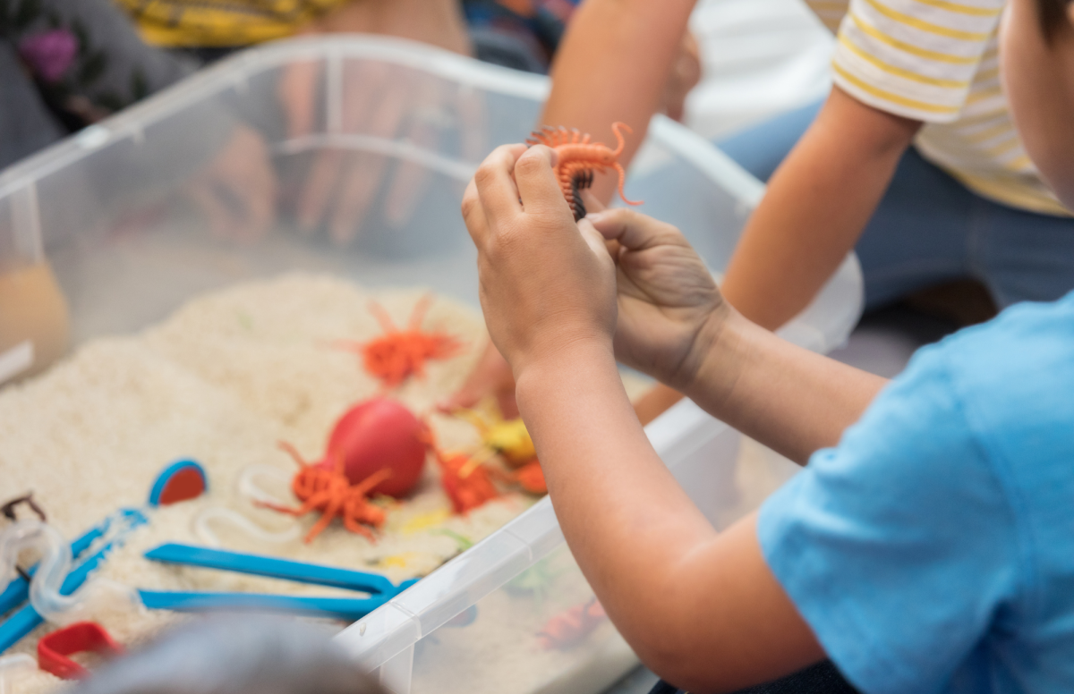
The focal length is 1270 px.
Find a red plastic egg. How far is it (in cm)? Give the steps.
Position in the image: (379, 445)
Edges: (336, 421), (423, 468)
Size in the image = sqrt((423 - 336)**2 + (468 - 421)**2) = 99 px
True size ~ 5.1 cm
Distance from the camera = focal length * true size / size in the image = 1270 * 5.1 / 99 = 65.4 cm
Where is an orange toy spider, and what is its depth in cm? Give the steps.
Position in the image: (332, 496)
Edges: (291, 480), (383, 515)
Size in the image = sqrt((383 - 291)**2 + (515 - 480)**2) = 98 px
True size ~ 5.0 cm
Distance from the camera = focal length * true size / size in the image = 1270 * 5.0 / 98 = 64.8 cm
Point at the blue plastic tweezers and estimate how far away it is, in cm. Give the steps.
Position in the image: (272, 570)
Edges: (139, 591), (412, 585)
Size in the image = sqrt((412 - 139)**2 + (591 - 585)**2) = 273 px
True size ~ 12.0 cm
Distance from the camera = focal length * true size / size in the image = 1270 * 12.0 / 273 = 55.8 cm
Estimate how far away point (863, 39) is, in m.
0.58
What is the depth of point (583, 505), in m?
0.43
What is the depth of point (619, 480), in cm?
43.2
